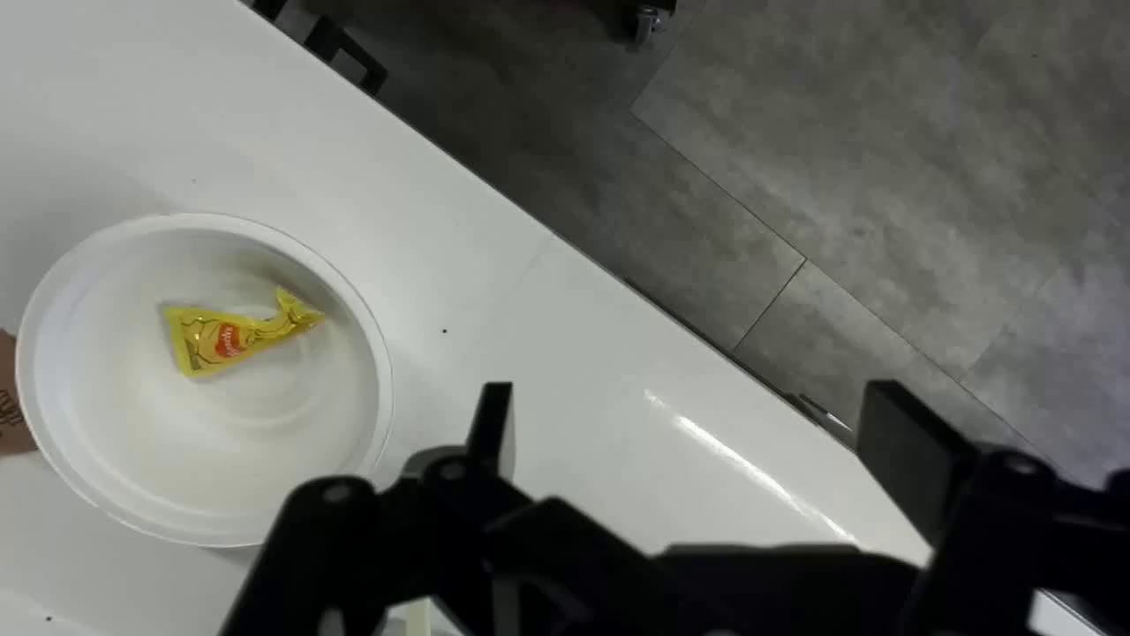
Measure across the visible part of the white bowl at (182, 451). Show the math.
Actual span ≈ 15.0 cm
Opposite edges: (54, 467), (345, 280)
Span in pixels = √((345 - 54)² + (467 - 280)²) = 346 px
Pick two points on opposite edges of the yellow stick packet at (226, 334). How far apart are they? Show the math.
Actual span ≈ 7.5 cm
Opposite edges: (171, 344), (323, 317)
Span in pixels = √((323 - 171)² + (344 - 317)²) = 154 px
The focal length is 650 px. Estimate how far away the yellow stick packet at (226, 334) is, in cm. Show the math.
Distance from the camera = focal length × actual span / span in pixels = 650 × 7.5 / 154 = 31.7 cm
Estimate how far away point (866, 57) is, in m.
1.183
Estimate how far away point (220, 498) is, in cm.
31.6
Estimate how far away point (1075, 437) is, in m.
1.421
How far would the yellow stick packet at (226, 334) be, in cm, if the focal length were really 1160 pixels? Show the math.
Distance from the camera = focal length × actual span / span in pixels = 1160 × 7.5 / 154 = 56.5 cm
